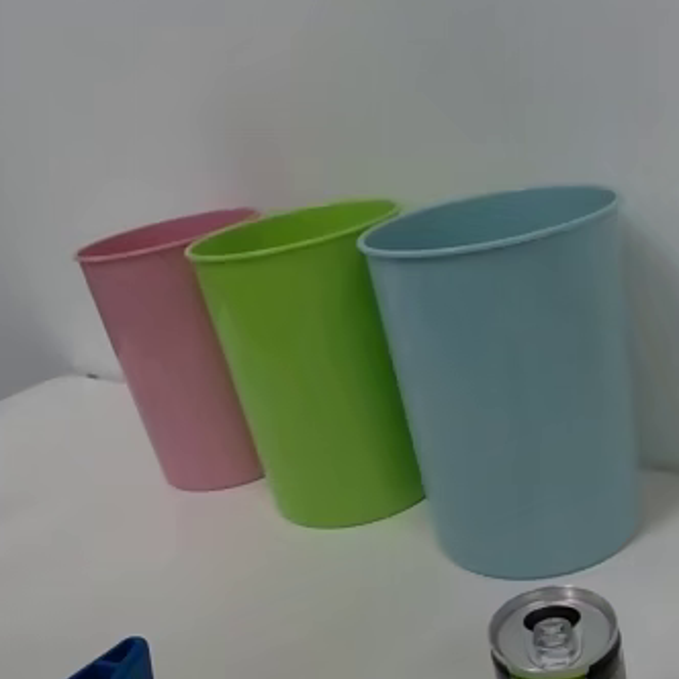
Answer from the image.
the light blue bin at x=510, y=348 width (real) ... 13.9 cm.
farther object (the lime green bin at x=299, y=326 | the can at x=561, y=671) ... The lime green bin.
front-most of the light blue bin at x=510, y=348, the pink bin at x=152, y=307 ... The light blue bin.
the light blue bin at x=510, y=348 measured length ... 26.2 cm.
3D distance between the lime green bin at x=299, y=326 and the pink bin at x=152, y=307 ... 17.2 cm.
